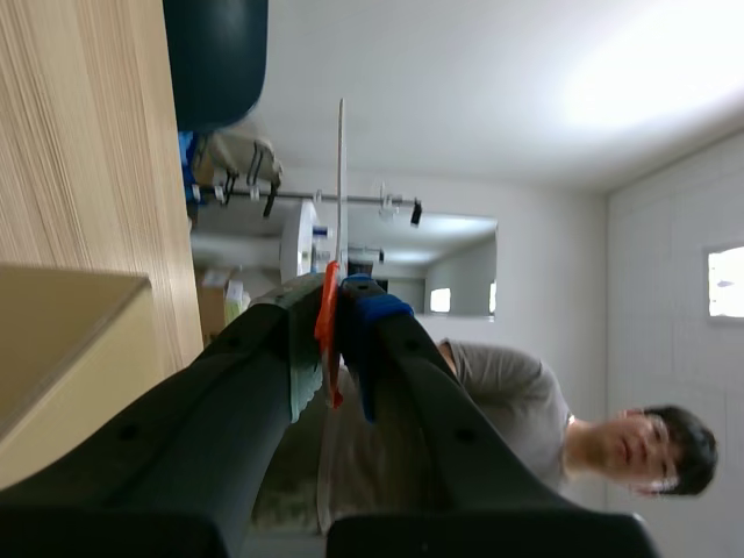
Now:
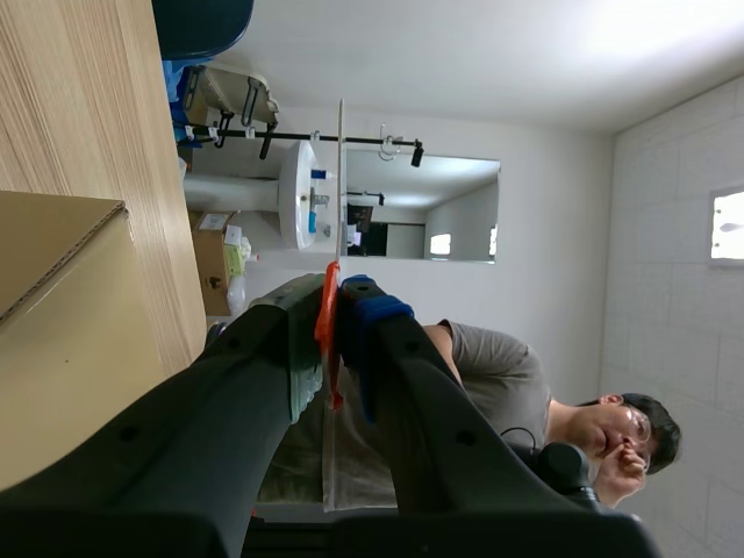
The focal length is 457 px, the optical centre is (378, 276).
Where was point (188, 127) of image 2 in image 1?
[195, 186]
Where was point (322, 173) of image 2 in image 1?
[324, 231]
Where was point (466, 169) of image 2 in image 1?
[465, 226]
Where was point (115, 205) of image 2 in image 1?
[139, 280]
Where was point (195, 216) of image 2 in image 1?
[199, 274]
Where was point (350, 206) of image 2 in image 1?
[351, 263]
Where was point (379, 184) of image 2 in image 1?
[379, 241]
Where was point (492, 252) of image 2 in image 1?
[492, 308]
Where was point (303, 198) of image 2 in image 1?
[305, 254]
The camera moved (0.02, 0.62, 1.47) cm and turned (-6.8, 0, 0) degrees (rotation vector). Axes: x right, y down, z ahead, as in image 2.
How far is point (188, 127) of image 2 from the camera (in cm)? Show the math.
In image 1: (195, 186)
Lens distortion: small
With the camera's turn undone = (195, 186) rotated by (6.8, 0, 0) degrees = (189, 128)
Disparity in x = 189 - 188 = 1 px, too small to triangulate
Depth: about 163.3 cm
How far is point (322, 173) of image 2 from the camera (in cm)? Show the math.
In image 1: (324, 231)
Lens distortion: small
With the camera's turn undone = (324, 231) rotated by (6.8, 0, 0) degrees = (323, 175)
Disparity in y = 175 - 173 = 2 px, too small to triangulate
Depth: about 225.4 cm
